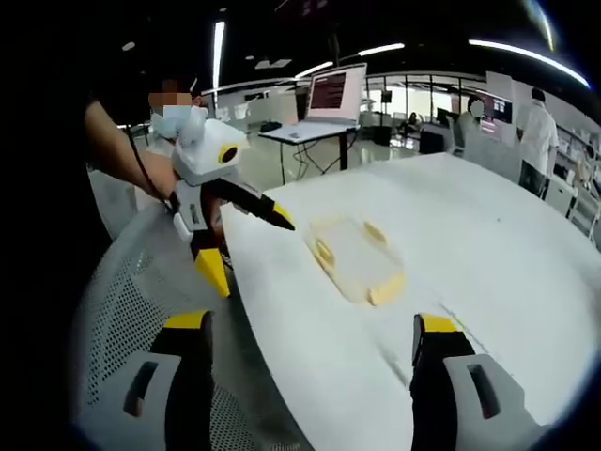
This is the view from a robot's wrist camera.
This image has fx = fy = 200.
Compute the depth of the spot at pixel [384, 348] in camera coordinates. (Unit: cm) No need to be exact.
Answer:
19 centimeters.
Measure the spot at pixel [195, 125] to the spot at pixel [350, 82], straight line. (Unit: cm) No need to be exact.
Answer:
64 centimeters.
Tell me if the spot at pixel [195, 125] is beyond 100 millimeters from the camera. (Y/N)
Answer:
Y.
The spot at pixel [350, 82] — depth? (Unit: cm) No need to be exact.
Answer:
56 centimeters.
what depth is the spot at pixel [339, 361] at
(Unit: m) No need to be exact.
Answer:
0.18 meters.
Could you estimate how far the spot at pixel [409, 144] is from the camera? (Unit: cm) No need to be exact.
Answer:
428 centimeters.
